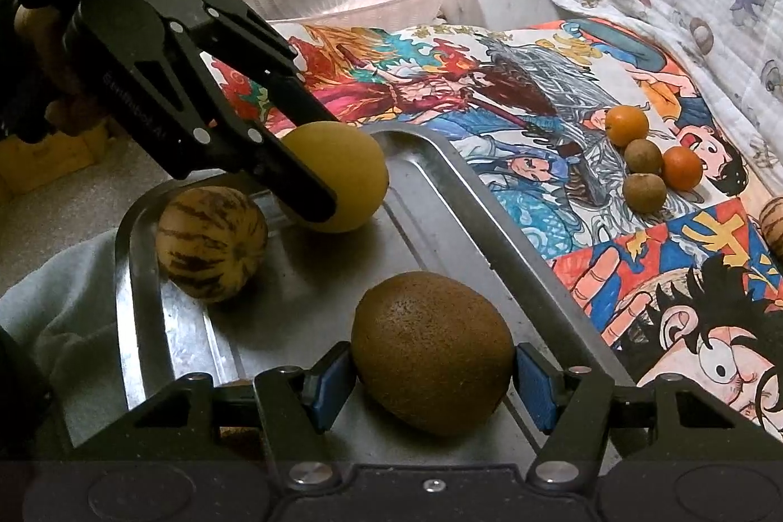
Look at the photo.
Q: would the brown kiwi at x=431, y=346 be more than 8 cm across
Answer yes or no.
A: No.
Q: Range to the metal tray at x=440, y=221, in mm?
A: Approx. 232 mm.
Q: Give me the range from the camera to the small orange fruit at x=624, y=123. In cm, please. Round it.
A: Approx. 28 cm.
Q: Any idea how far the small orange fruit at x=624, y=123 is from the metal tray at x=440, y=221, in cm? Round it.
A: Approx. 16 cm.
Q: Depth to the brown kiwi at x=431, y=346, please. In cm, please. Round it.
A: Approx. 13 cm.
